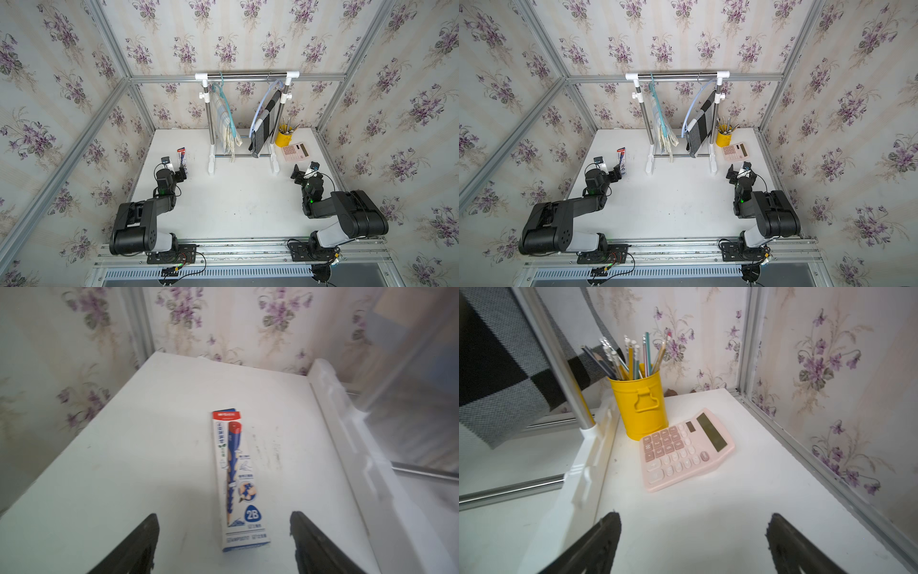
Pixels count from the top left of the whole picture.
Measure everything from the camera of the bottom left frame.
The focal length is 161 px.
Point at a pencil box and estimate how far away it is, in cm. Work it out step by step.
Location: (235, 475)
Opposite edges: (224, 410), (247, 546)
Size in pixels = sqrt((247 - 224)^2 + (546 - 410)^2) = 138 px
True size: about 17.6 cm
Distance from the camera = focal length * true size / size in pixels = 161 * 17.6 / 138 = 20.5 cm
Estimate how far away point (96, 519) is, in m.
0.166
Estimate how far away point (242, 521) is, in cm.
16.5
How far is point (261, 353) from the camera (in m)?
0.417
